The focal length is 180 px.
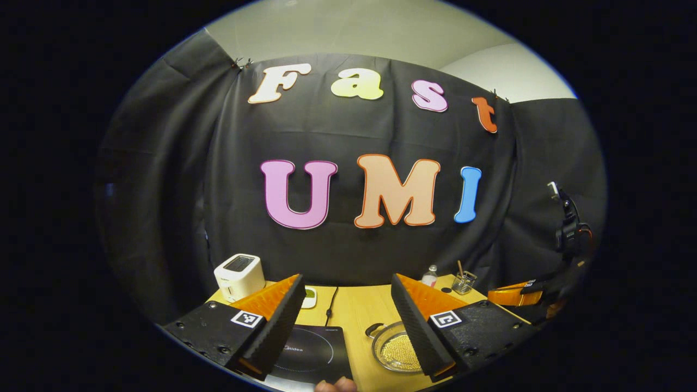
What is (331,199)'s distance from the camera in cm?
63.1

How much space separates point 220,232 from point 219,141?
0.469m

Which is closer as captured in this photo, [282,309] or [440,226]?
[282,309]

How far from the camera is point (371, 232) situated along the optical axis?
2.176 feet

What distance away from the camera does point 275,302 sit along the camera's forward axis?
92 mm

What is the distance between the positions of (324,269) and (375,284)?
0.858 ft

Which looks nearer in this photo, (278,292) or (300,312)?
(278,292)

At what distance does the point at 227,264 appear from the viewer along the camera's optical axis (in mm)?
480

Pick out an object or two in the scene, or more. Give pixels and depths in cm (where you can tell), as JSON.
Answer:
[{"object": "table", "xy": [359, 310], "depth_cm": 51.5}, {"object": "pot", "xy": [393, 352]}, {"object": "cooktop", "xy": [310, 351]}]

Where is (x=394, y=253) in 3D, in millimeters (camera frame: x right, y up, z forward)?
(195, -262, 693)

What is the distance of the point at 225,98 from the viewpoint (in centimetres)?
57.2

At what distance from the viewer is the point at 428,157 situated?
635mm

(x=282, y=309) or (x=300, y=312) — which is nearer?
(x=282, y=309)

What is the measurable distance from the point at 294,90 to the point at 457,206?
93.9 cm

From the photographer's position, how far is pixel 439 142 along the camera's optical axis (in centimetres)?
63.2

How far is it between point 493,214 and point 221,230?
4.477ft

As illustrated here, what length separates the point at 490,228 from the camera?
72.7 cm

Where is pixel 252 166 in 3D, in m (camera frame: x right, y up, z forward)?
(-0.386, 0.150, 0.610)
